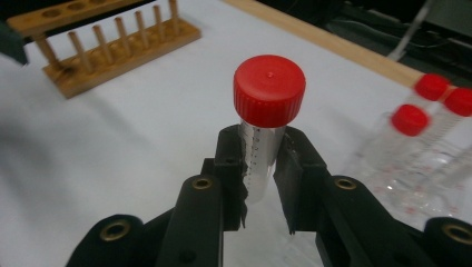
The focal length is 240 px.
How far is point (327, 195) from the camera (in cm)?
6.8
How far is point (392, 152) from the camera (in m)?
0.195
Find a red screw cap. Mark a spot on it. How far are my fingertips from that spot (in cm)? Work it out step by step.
Where the fingertips would meet: at (254, 147), depth ~ 11.2 cm
Red screw cap: at (458, 102), depth ~ 17.0 cm
Forward = object depth - fingertip depth = 17.0 - 11.2 = 5.8 cm
Right of the fingertips ~ 14.9 cm
Down from the fingertips ~ -2.8 cm
Straight-line distance = sqrt(forward**2 + right**2 + down**2) = sqrt(5.8**2 + 14.9**2 + (-2.8)**2) = 16.2 cm
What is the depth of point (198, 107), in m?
0.328
